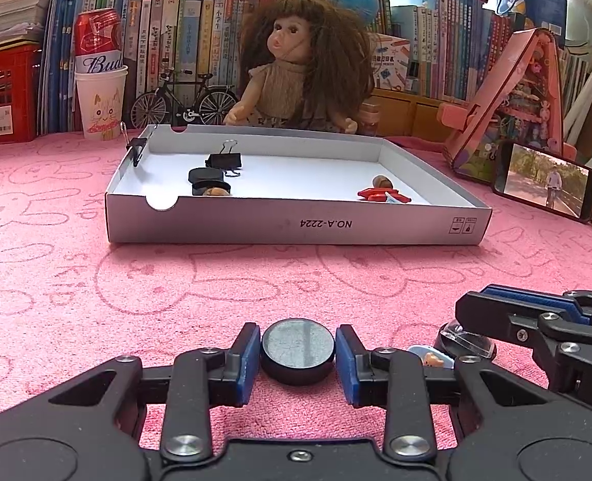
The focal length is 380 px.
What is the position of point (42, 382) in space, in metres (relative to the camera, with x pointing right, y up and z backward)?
(-0.109, -0.061, -0.130)

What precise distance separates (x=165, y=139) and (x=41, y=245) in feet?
0.772

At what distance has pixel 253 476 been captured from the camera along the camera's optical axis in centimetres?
5.3

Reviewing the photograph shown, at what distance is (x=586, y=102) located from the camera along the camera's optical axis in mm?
611

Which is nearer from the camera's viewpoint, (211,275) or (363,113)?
(211,275)

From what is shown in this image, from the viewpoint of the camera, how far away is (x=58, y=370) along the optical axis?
0.455 ft

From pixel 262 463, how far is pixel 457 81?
0.790 m

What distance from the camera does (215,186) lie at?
334mm

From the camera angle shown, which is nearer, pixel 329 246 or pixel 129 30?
pixel 329 246

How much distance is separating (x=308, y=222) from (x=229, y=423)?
0.153 m

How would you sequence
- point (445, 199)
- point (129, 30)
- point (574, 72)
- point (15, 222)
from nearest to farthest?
point (15, 222), point (445, 199), point (129, 30), point (574, 72)

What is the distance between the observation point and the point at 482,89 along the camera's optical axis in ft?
1.675

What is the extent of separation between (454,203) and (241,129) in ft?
0.839

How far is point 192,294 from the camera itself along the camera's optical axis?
0.671 feet

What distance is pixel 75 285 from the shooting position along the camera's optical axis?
192 mm

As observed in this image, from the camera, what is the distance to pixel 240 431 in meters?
0.132

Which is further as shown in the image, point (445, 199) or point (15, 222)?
point (445, 199)

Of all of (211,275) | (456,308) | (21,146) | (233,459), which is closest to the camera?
(233,459)

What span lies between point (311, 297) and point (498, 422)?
158 millimetres

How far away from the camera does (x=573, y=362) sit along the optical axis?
0.313 ft

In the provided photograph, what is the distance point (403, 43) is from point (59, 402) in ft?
2.255

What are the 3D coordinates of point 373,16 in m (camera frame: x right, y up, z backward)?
(0.131, 0.382, -0.564)

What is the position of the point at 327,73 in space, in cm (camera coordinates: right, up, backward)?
(4.1, 22.0, -47.2)
